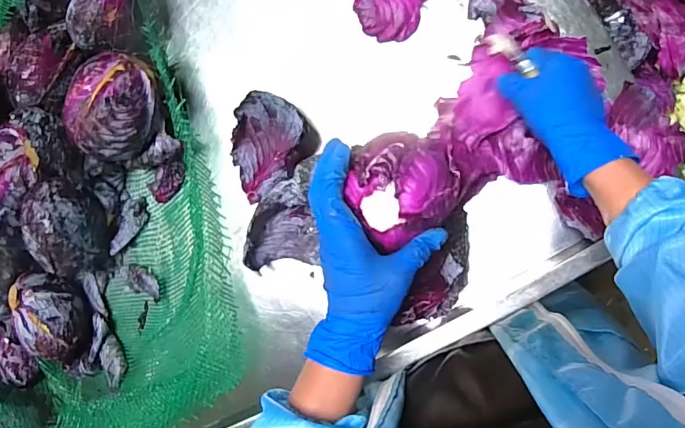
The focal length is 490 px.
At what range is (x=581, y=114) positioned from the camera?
345mm

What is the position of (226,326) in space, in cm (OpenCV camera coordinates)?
(-13.0, 11.9, 50.9)

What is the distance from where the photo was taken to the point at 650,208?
0.289 m

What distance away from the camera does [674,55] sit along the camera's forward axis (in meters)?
0.570

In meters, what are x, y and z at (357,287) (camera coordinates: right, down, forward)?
(0.011, 0.059, 0.388)

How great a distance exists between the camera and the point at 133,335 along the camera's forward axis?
0.587 m

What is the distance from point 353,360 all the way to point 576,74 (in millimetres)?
305

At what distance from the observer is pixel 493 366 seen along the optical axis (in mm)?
363

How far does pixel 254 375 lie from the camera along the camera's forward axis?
563 millimetres

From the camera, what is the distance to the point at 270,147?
20.93 inches

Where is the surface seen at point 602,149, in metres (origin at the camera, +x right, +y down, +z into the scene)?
(0.195, -0.051, 0.327)

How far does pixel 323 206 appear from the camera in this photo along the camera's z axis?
398 millimetres

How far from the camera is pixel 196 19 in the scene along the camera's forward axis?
56.9 cm
